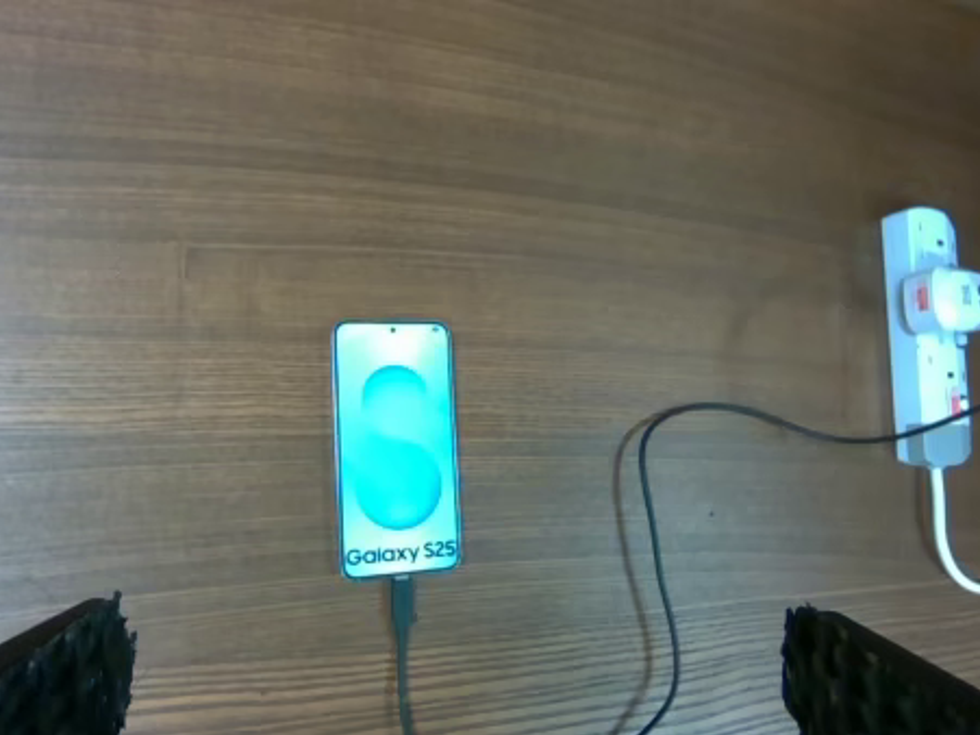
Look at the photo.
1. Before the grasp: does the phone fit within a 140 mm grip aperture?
yes
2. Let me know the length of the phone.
~144 mm
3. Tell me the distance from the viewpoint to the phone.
~413 mm
